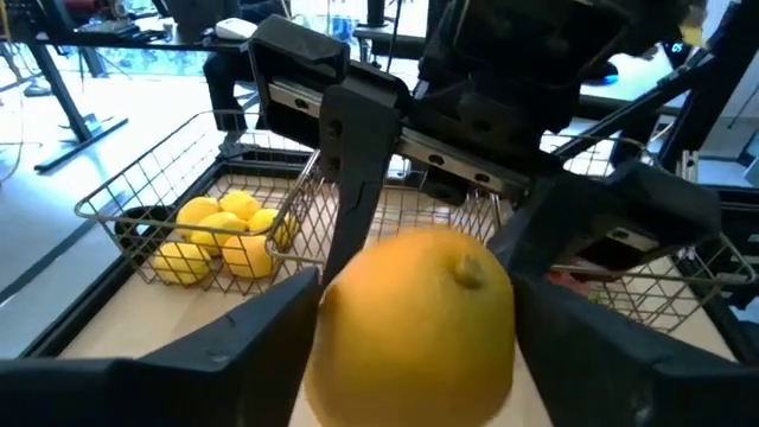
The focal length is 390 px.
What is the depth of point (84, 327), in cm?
41.8
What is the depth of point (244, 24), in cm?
184.1
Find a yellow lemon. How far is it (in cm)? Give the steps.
Location: (249, 261)
Endpoints: (246, 237), (248, 278)
Apparent size = √((248 - 246)² + (278 - 237)²) = 41 px
True size ≈ 5.1 cm
Distance = focal length · true size / apparent size = 390 · 5.1 / 41 = 48.5 cm
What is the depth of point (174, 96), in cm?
333.2
